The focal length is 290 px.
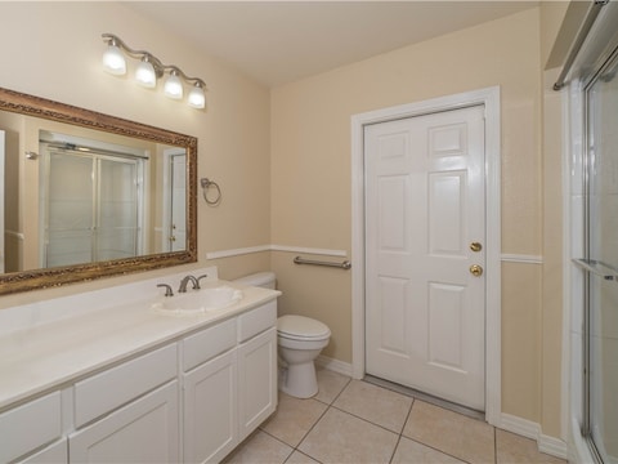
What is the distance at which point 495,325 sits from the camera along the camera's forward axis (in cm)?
188

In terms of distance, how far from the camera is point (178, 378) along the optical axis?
1.14 metres

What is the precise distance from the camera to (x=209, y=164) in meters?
2.00

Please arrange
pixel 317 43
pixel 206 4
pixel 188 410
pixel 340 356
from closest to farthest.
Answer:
pixel 188 410 → pixel 206 4 → pixel 317 43 → pixel 340 356

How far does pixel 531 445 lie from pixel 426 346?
2.21 feet

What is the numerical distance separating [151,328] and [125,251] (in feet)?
1.95

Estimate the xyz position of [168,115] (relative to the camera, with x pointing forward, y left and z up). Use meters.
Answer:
(1.70, 0.90, 0.73)

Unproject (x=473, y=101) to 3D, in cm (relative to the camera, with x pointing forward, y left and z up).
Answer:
(190, -98, 80)

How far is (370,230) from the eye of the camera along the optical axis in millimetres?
2277

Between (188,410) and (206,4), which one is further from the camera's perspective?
(206,4)

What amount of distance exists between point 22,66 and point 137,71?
0.51 meters

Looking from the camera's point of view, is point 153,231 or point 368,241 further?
point 368,241

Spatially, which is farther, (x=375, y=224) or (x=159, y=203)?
(x=375, y=224)

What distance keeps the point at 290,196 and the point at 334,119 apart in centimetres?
72

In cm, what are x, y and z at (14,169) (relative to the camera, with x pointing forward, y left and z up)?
(108, 126, 27)

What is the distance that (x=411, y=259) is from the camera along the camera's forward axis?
7.06 ft

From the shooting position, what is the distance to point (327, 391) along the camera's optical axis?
2114 mm

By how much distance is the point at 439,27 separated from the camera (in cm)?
189

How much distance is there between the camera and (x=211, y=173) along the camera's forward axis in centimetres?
202

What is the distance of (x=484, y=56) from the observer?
1.87 metres

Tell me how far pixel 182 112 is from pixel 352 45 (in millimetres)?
1239

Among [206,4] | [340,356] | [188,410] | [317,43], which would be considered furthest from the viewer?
[340,356]

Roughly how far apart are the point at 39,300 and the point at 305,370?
5.34 feet
